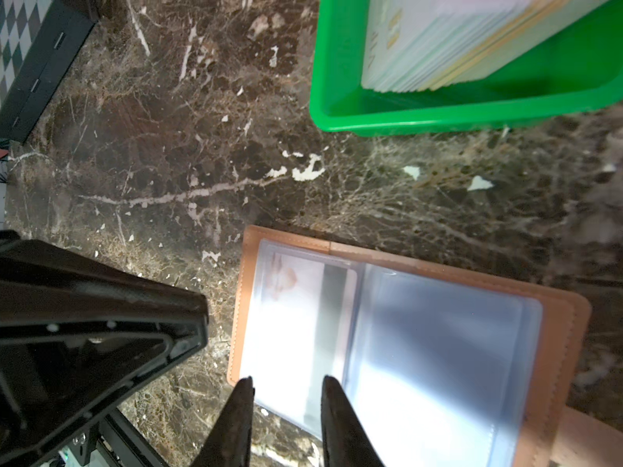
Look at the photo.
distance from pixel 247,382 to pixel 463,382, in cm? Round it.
9cm
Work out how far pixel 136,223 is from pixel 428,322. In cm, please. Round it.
25cm
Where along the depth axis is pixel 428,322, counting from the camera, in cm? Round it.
12cm
